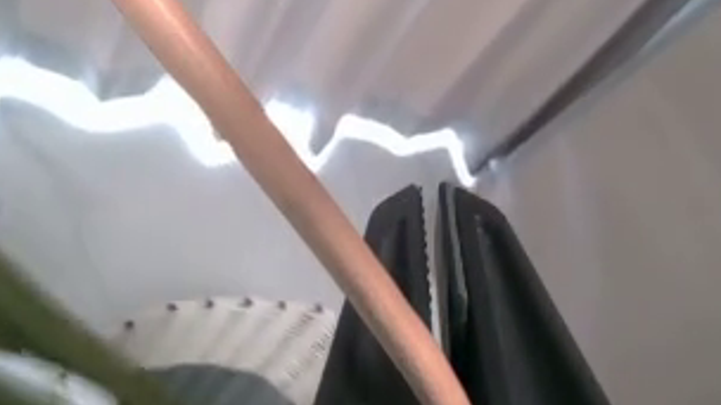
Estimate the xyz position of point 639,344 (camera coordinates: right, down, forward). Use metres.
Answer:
(0.452, 0.230, 1.230)

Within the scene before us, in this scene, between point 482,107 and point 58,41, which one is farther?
point 482,107

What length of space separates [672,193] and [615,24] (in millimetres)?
399

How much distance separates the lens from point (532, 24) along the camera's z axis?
4.666 feet

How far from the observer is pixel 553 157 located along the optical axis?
144.1 cm

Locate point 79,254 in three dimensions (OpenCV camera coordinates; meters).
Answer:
(-0.442, 0.082, 1.218)

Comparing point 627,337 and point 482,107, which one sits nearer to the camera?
point 627,337

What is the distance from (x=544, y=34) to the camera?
4.756 ft

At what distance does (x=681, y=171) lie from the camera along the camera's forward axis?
1.204 meters

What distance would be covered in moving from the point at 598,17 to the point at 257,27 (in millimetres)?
624

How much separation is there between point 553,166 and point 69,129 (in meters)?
0.870

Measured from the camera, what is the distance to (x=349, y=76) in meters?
1.481

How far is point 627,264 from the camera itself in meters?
1.267

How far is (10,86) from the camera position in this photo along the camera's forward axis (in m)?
1.333

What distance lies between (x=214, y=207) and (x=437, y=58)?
503 mm

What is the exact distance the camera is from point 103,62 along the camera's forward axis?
134.4 cm

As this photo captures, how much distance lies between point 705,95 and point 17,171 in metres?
1.093

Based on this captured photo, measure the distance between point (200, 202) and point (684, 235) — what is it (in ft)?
2.711

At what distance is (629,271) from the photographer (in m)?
1.261

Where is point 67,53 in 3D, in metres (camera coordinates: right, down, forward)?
(-0.488, -0.250, 1.304)
